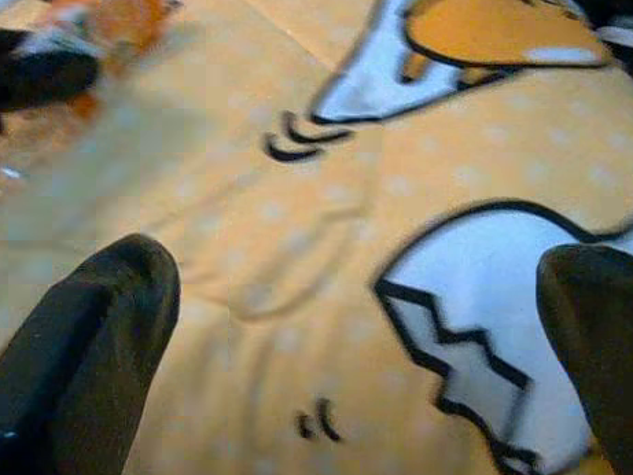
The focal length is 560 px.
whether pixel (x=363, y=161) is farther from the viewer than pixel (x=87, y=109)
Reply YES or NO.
NO

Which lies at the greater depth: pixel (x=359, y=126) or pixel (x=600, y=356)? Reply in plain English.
Pixel (x=359, y=126) is further away.

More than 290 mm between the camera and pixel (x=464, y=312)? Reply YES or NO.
NO

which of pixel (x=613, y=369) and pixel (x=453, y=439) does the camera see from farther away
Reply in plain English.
Looks like pixel (x=453, y=439).

